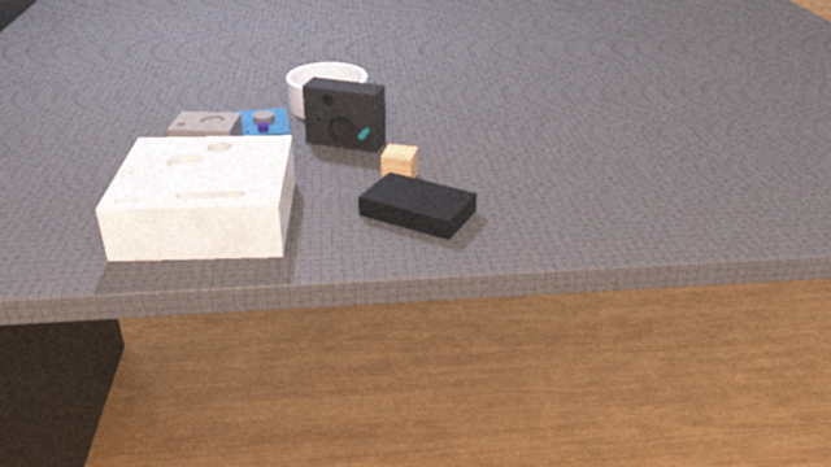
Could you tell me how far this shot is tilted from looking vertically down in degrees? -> 58
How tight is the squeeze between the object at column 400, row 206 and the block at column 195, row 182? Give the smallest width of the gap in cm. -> 7.7
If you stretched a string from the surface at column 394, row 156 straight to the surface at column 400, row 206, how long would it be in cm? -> 10.2
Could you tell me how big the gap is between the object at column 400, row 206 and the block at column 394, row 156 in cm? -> 1.2
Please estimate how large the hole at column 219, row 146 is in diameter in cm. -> 2.9
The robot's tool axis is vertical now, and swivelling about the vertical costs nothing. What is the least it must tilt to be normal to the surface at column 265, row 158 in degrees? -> 0
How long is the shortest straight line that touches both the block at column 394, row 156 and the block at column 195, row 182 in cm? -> 10.4
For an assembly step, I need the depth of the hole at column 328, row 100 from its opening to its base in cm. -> 1.0
